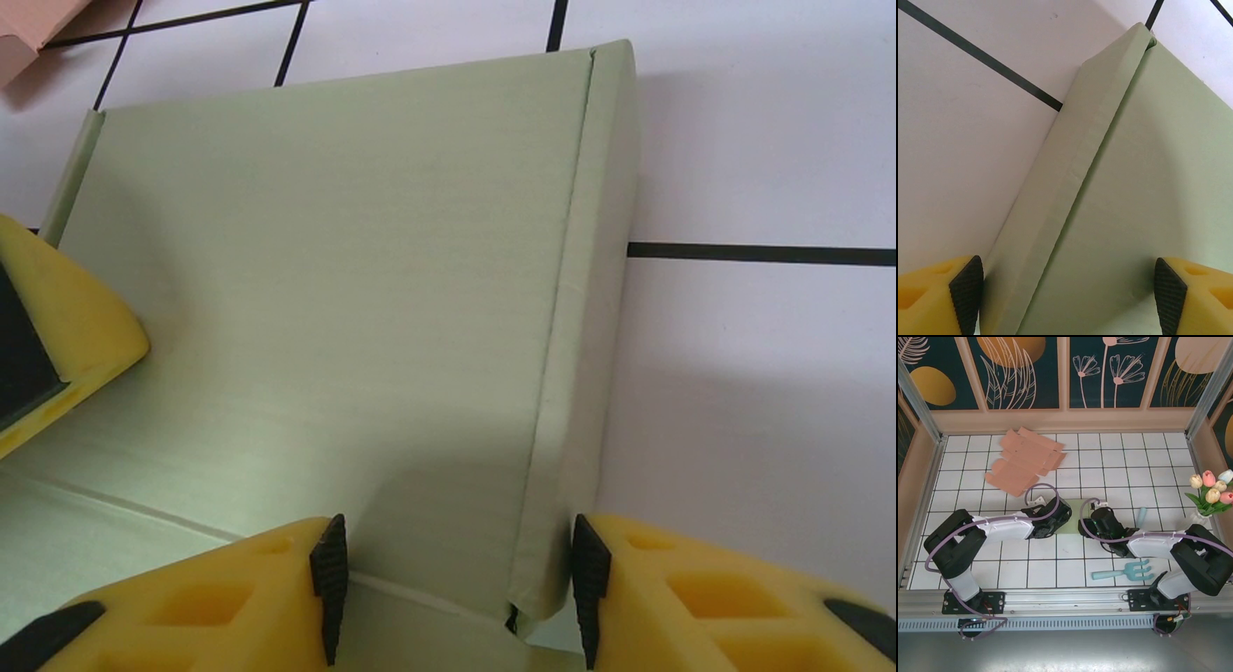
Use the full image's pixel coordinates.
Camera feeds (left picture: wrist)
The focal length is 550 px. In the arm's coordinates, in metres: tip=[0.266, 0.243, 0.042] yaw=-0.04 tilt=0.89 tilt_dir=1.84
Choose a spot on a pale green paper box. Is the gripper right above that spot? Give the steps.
Pale green paper box: pixel (322, 280)
Spot straight below the gripper: (460, 546)
Error right in the image: about -0.026 m
Error up in the image: about 0.052 m
Image right, in the arm's axes = (cos(yaw), sin(yaw)) = (cos(-0.04), sin(-0.04)) = (0.999, -0.040)
Image up, in the arm's axes = (-sin(yaw), cos(yaw)) = (0.040, 0.999)
Move = error right * image right + error up * image up = -0.026 * (0.999, -0.040) + 0.052 * (0.040, 0.999) = (-0.024, 0.053) m
New position = tip + move = (0.266, 0.243) + (-0.024, 0.053) = (0.242, 0.296) m
Length of the move = sqrt((-0.024)^2 + 0.053^2) = 0.058 m
Lined up (within 0.02 m)? 0.058 >= 0.02, so no
